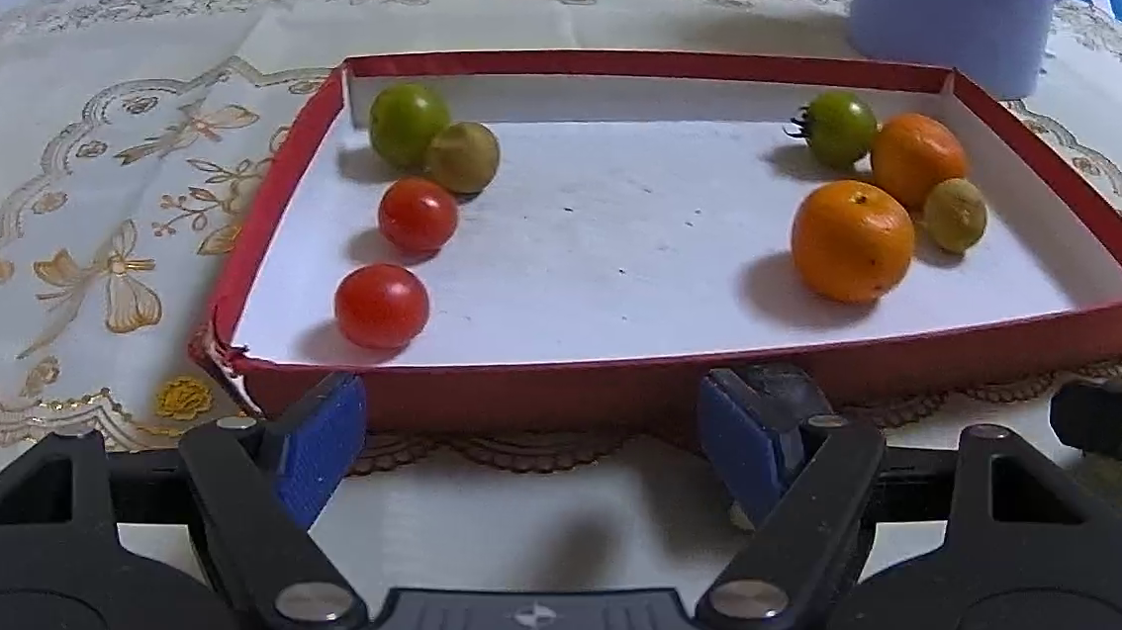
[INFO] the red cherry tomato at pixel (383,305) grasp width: 2.7 cm.
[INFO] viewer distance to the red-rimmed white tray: 25.9 cm.
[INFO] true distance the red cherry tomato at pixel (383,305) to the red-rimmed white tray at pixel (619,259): 9.1 cm.
